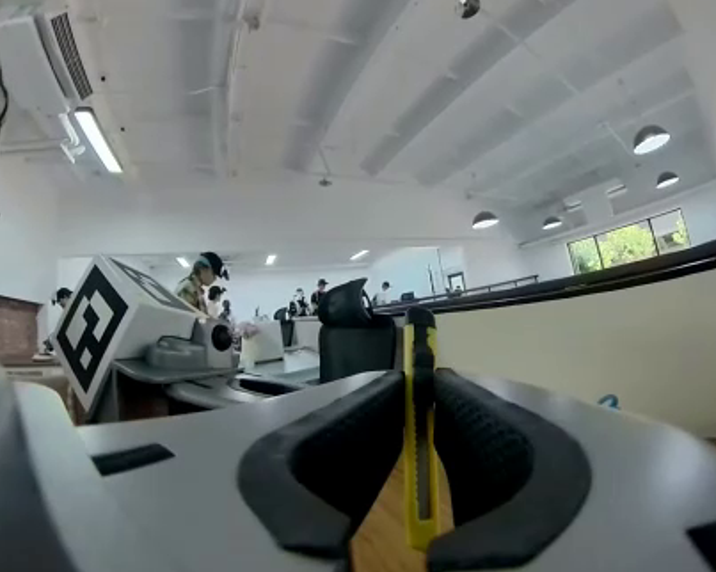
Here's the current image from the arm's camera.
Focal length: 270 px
Operator: Find the distance between the knife at [421, 432] and pixel [230, 224].
Robot: Around 4.8 meters
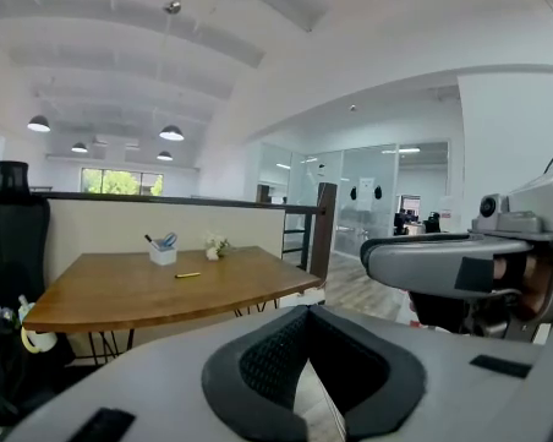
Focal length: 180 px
Operator: Find the distance between the white pen cup at [162, 255] and pixel [206, 56].
Robot: Around 3.9 meters
